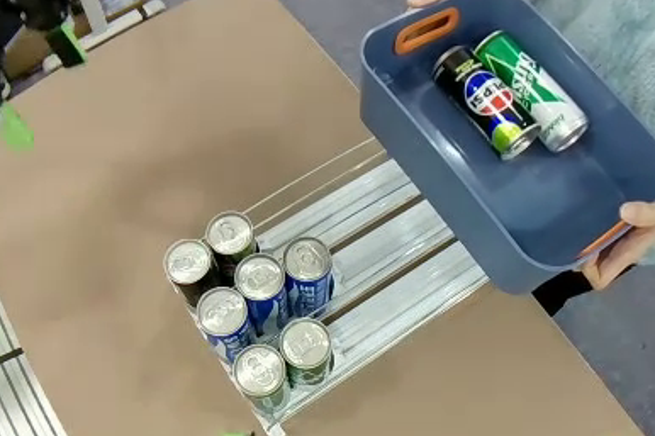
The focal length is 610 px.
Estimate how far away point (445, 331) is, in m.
0.767
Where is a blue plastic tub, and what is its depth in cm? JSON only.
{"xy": [537, 214], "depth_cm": 61.9}
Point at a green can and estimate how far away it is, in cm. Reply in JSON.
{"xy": [562, 122], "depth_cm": 59.5}
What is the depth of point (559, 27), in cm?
70.8
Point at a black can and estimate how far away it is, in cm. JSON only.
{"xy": [479, 92], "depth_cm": 59.7}
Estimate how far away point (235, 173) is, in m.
0.804
